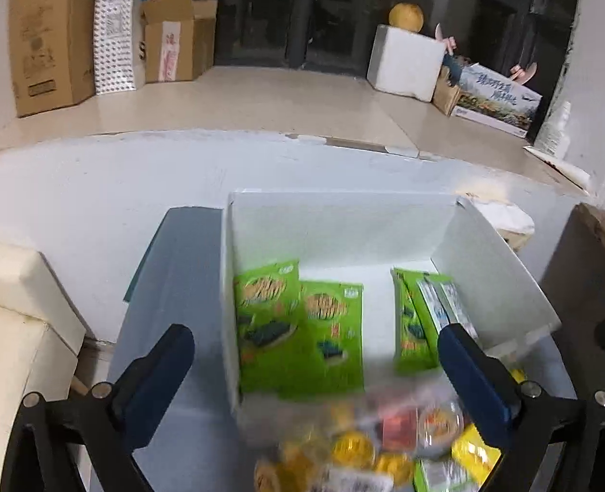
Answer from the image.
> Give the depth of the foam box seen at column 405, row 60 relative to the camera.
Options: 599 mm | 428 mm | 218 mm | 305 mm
599 mm
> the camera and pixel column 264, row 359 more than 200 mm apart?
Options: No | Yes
Yes
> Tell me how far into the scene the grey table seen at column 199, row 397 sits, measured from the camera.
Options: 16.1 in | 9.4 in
9.4 in
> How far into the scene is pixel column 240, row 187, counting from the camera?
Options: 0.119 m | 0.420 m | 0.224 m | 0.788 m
0.420 m
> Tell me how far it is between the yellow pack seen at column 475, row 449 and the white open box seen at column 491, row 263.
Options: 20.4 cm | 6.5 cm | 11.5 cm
20.4 cm
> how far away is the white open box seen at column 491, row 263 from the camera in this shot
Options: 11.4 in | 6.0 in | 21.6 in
11.4 in
